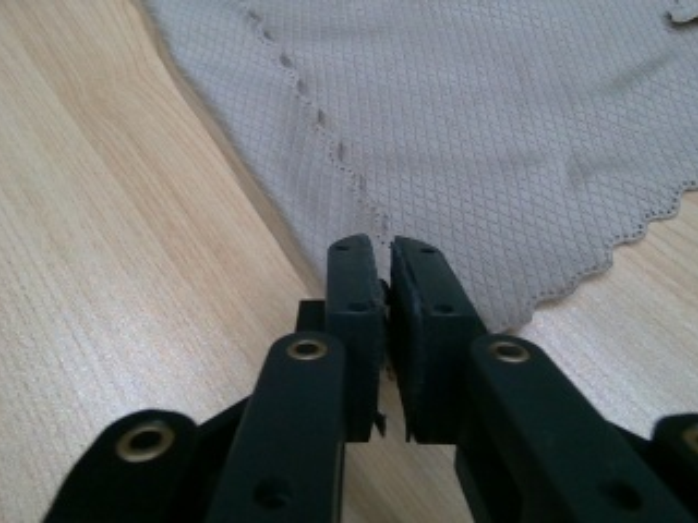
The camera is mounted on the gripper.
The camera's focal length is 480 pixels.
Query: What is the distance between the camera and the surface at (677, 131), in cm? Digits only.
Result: 14
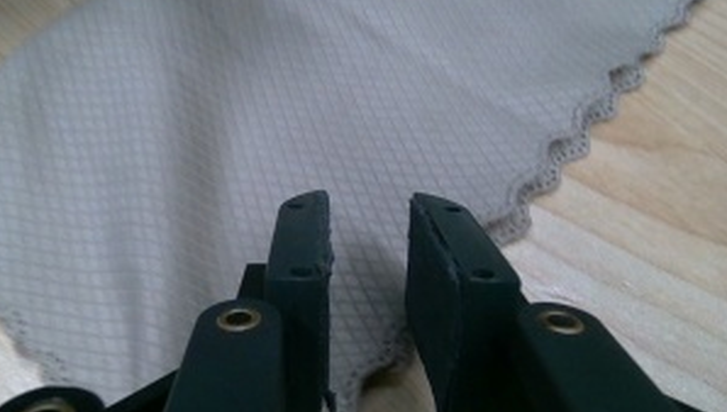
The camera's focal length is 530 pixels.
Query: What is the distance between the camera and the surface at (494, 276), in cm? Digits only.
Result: 7
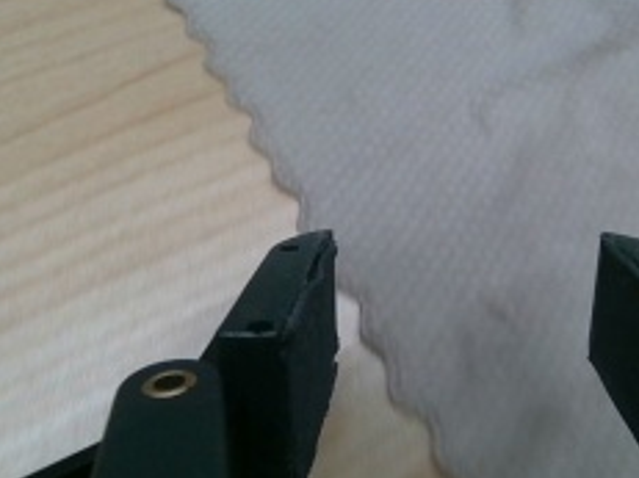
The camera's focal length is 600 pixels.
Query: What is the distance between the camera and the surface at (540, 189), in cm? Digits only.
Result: 14
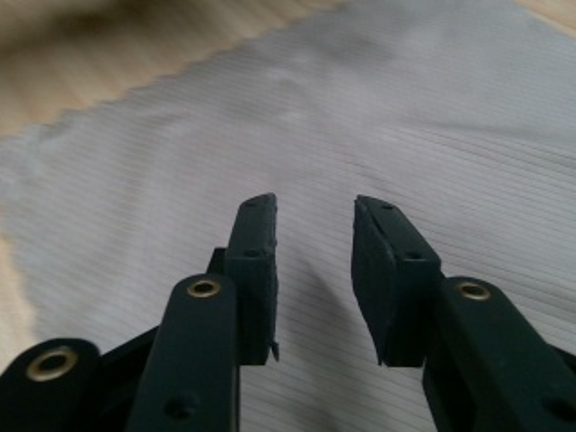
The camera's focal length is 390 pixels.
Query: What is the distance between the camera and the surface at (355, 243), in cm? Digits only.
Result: 10
